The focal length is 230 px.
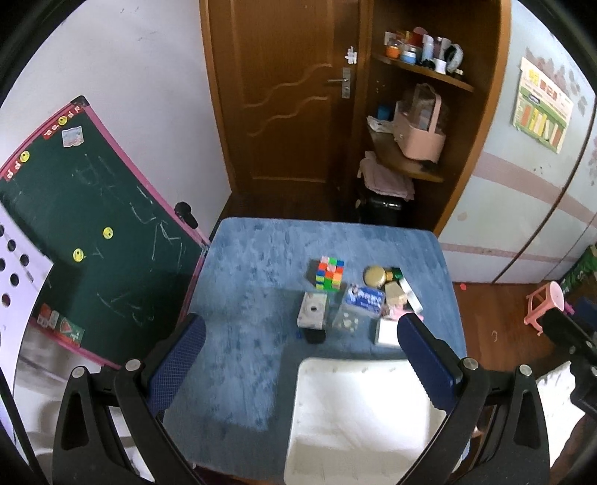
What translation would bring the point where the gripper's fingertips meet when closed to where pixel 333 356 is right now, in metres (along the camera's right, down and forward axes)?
(0.069, 0.178, 0.292)

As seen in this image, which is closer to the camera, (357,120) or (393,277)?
(393,277)

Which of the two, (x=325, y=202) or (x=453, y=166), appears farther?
(x=325, y=202)

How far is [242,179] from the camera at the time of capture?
159.6 centimetres

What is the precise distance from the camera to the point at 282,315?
1.570 feet

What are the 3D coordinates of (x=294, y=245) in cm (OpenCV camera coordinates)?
(-1.3, -1.1, 59.8)

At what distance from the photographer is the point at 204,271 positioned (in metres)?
0.548

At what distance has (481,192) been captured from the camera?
70.7 cm

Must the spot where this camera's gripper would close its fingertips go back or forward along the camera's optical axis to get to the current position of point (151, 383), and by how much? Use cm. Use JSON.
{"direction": "back", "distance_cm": 7.3}

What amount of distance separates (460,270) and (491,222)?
0.415 metres

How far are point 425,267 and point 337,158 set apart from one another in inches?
41.41

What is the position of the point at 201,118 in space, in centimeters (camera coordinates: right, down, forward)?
(-54.4, -73.1, 104.7)

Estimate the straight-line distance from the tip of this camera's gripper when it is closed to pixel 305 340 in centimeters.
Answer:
34.7

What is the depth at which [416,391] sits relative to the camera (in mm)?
358

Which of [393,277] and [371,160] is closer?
[393,277]

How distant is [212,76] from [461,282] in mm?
2002

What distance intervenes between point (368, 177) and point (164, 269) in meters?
1.012

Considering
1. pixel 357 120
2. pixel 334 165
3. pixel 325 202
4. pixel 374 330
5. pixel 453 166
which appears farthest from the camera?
pixel 325 202

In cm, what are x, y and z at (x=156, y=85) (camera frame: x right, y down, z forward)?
(-59.3, -68.5, 62.8)

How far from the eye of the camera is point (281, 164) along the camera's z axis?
1.467 m

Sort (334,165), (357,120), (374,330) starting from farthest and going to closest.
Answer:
(334,165), (357,120), (374,330)

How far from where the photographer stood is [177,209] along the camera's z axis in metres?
0.650

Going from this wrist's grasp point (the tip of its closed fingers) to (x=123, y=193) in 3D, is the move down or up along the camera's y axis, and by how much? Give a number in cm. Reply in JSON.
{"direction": "up", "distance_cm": 18.3}

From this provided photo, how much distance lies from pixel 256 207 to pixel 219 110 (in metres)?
0.746

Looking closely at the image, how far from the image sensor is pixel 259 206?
5.364ft

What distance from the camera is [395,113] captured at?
3.049 feet

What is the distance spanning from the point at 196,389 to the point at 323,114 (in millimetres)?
1367
